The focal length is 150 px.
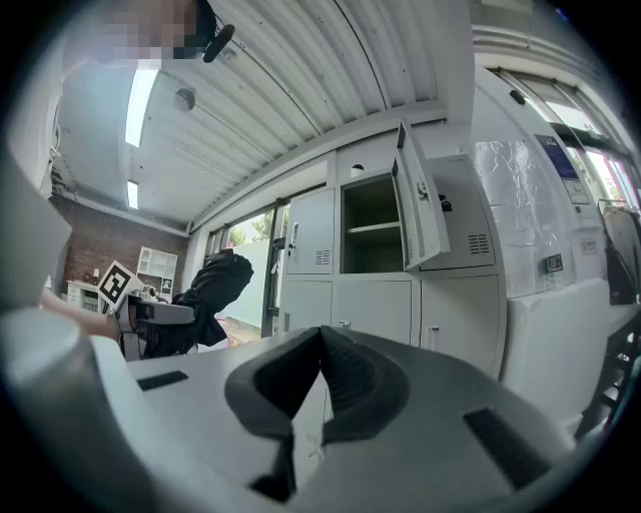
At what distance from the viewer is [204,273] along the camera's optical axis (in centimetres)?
22.9

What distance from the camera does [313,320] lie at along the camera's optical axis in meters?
0.60

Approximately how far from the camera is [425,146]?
942 mm

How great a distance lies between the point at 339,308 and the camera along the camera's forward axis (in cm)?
56.2

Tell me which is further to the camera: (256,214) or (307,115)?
(256,214)

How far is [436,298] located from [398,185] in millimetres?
444

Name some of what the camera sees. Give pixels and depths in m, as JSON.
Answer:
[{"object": "umbrella", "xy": [208, 288], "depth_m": 0.215}]

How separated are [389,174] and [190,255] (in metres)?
4.52

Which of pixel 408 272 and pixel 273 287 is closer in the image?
pixel 408 272

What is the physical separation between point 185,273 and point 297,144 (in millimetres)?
4104

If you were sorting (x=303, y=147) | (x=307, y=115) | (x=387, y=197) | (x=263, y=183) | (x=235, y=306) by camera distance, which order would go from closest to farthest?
(x=387, y=197), (x=307, y=115), (x=303, y=147), (x=263, y=183), (x=235, y=306)

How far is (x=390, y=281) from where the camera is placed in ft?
1.61

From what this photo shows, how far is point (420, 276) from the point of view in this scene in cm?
44.1

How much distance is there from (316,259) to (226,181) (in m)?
2.38

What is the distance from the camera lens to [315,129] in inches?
52.41

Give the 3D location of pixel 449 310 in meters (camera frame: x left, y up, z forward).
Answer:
(-0.391, -0.172, 0.366)

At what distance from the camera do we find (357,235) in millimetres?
710

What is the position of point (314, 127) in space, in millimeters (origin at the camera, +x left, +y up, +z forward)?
(65, 1317, 1308)
